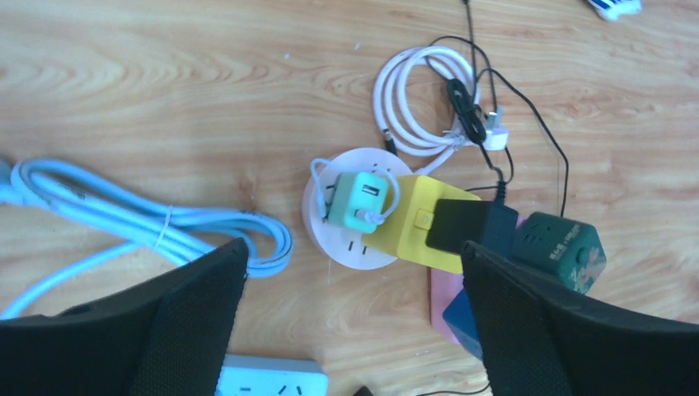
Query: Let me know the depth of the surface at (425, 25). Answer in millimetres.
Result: 339mm
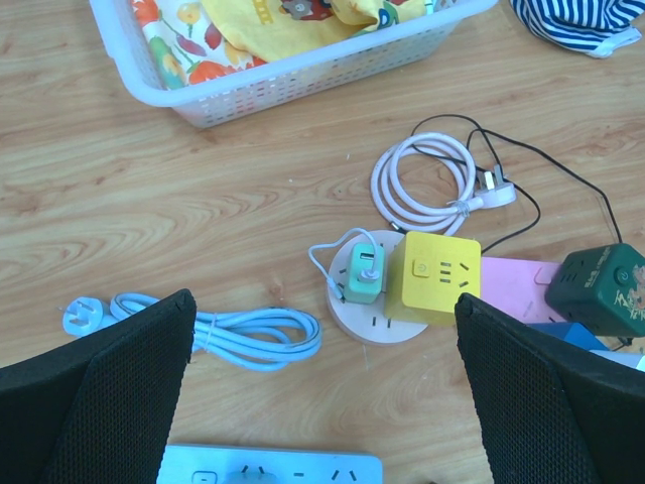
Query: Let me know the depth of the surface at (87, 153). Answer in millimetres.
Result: 437mm
